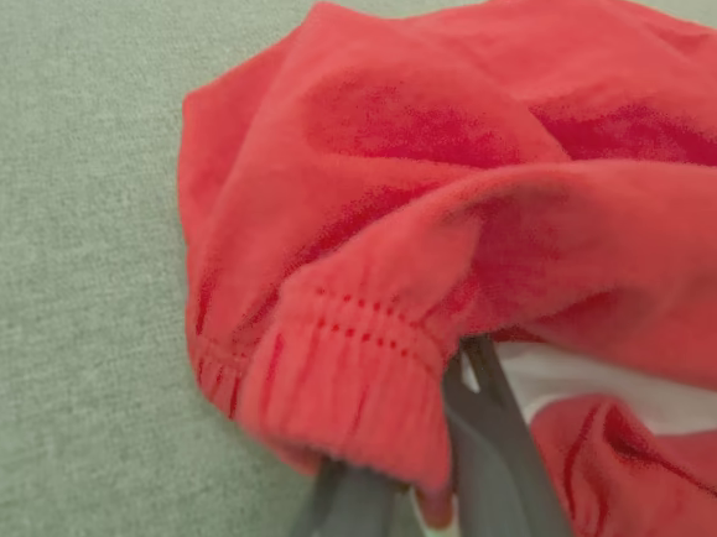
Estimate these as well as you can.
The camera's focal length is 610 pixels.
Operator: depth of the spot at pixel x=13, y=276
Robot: The distance between the lens and the spot at pixel x=13, y=276 is 16.8 centimetres.
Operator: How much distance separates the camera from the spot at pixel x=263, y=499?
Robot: The estimated depth of the spot at pixel x=263, y=499 from the camera is 13.4 centimetres.
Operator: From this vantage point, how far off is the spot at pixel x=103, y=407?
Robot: The image puts the spot at pixel x=103, y=407 at a depth of 14.5 centimetres.
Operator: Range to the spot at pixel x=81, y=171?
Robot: Seen from the camera, the spot at pixel x=81, y=171 lies at a depth of 20.0 centimetres.
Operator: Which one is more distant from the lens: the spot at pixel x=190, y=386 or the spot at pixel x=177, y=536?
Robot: Comparing how far the spot at pixel x=190, y=386 and the spot at pixel x=177, y=536 are from the camera, the farther is the spot at pixel x=190, y=386.
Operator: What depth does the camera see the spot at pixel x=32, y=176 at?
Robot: The estimated depth of the spot at pixel x=32, y=176 from the camera is 19.7 centimetres.
